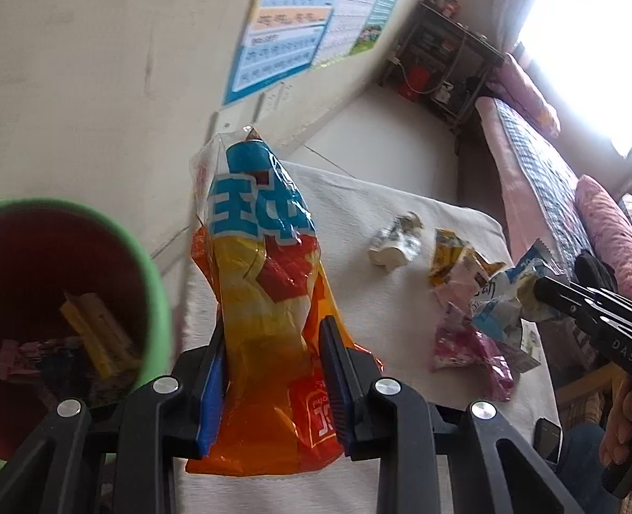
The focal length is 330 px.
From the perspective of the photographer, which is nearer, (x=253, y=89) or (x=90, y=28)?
(x=90, y=28)

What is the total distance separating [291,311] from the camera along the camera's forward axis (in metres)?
0.101

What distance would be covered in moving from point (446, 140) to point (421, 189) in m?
0.814

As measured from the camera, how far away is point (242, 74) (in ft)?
1.680

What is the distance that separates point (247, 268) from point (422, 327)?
0.296 metres

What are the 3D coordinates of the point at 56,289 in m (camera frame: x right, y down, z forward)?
(-0.301, 0.041, 0.289)

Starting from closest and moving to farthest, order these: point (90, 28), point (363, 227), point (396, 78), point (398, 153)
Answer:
point (90, 28)
point (363, 227)
point (398, 153)
point (396, 78)

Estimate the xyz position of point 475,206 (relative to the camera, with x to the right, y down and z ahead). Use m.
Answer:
(0.640, -0.192, 1.173)

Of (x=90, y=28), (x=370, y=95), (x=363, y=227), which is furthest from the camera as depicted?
(x=370, y=95)

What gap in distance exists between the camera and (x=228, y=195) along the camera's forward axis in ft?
0.348

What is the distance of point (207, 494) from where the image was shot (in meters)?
0.175

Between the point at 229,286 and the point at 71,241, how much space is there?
9.95 inches

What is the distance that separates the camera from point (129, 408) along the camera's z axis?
6.2cm

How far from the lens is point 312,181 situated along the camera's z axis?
408 mm

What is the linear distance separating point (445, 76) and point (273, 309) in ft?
8.243

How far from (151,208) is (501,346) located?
1.935ft

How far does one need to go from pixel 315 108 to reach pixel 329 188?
83.7 centimetres

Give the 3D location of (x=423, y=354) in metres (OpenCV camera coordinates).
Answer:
(0.118, 0.105, 0.327)

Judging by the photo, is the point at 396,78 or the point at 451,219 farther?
the point at 396,78

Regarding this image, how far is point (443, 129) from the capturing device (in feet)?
6.783

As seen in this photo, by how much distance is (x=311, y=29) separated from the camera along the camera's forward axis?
62.8 cm

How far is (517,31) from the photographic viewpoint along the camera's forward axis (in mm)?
1613

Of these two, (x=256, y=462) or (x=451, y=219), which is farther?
(x=451, y=219)
